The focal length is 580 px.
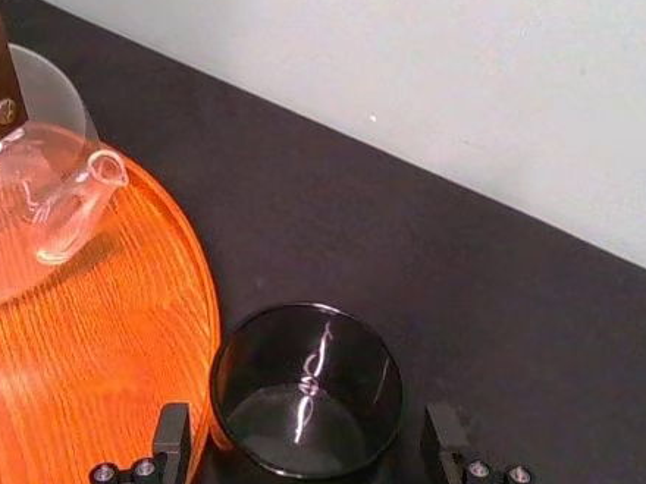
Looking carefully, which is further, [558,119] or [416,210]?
[416,210]

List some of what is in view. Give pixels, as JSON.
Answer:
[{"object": "glass", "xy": [309, 404]}]

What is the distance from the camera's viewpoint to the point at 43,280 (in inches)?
10.63

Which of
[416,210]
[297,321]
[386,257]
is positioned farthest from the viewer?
[416,210]

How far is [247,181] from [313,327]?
0.144 metres

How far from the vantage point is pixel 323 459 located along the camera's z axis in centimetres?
22.8

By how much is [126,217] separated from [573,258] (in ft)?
0.800

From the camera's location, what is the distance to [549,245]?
331 mm

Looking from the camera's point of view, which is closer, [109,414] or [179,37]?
[109,414]

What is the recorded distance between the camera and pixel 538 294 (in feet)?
1.000

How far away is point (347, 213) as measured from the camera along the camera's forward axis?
0.332 meters

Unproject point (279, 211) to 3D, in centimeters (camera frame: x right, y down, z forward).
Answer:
(-2.5, -1.7, 32.7)

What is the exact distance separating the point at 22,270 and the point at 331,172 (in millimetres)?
185

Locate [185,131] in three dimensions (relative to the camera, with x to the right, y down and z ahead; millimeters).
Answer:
(-89, -72, 371)

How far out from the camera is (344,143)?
1.238 ft

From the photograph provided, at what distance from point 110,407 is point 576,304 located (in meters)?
0.230

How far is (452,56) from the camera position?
1.059ft

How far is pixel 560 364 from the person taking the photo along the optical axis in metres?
0.276
